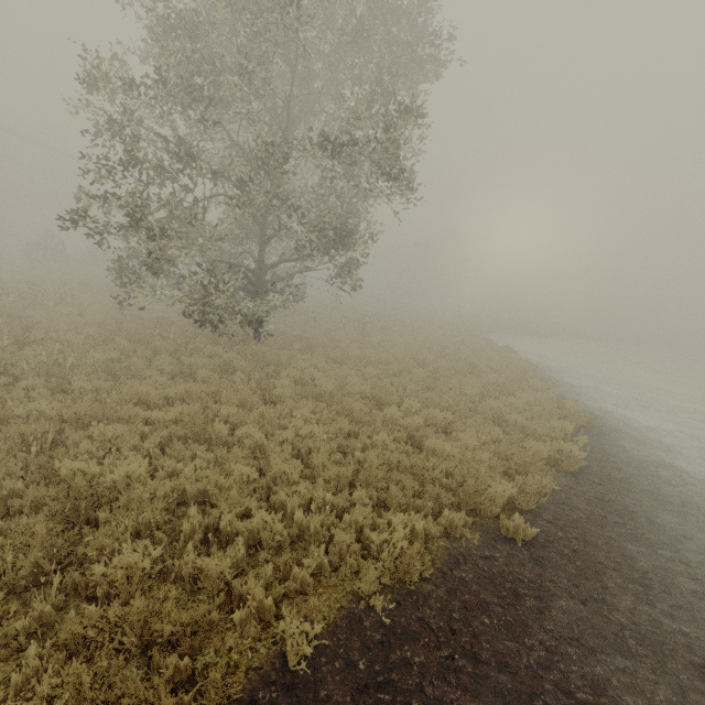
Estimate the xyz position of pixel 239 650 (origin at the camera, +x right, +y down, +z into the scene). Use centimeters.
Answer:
(-118, 310, 367)

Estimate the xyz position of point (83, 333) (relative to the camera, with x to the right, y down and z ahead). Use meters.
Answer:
(-10.36, -0.74, 13.55)

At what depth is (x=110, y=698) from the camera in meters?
3.07

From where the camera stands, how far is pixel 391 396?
11164mm

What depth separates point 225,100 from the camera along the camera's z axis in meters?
11.7

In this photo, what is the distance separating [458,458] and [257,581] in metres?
4.79

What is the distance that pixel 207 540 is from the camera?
5.00 meters

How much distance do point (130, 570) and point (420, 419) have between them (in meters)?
6.78

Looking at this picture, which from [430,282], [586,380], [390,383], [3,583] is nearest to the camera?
[3,583]

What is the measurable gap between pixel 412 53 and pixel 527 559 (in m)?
14.4

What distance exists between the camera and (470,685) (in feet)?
12.1

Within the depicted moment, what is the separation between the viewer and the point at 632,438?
1206 cm

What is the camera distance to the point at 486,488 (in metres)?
7.05

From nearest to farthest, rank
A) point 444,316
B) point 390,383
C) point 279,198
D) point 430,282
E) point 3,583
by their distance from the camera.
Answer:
point 3,583 → point 279,198 → point 390,383 → point 444,316 → point 430,282

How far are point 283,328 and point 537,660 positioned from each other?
1703 cm

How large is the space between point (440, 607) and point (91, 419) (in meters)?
6.55

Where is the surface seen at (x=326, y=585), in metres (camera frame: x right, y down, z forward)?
(-0.34, 3.03, 4.58)

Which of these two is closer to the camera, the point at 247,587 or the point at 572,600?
the point at 247,587

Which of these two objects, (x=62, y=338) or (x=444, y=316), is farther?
(x=444, y=316)

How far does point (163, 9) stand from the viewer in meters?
7.84

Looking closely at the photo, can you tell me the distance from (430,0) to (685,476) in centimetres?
1603
